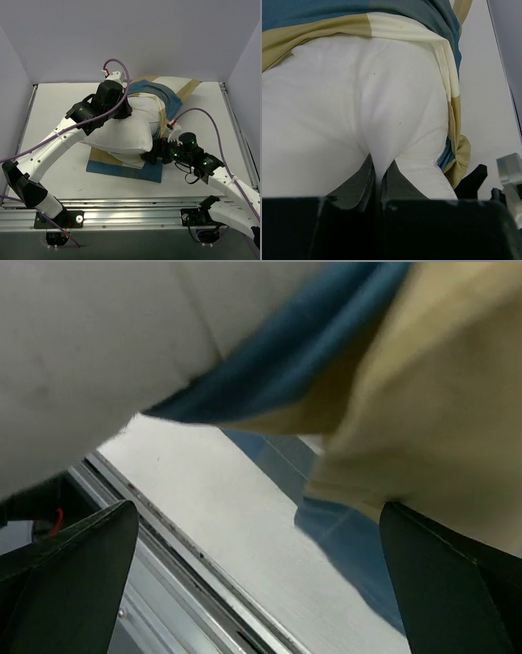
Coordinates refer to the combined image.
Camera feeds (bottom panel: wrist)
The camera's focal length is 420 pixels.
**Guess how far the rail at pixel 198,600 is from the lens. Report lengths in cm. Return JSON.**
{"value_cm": 36.8}

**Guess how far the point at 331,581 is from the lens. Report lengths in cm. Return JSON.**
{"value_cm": 29.1}

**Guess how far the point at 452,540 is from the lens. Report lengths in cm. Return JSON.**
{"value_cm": 9.5}

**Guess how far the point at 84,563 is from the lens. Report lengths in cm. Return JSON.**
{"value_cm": 10.2}

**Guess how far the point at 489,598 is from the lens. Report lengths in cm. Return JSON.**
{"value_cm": 7.3}

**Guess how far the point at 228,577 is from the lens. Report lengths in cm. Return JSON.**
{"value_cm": 34.9}

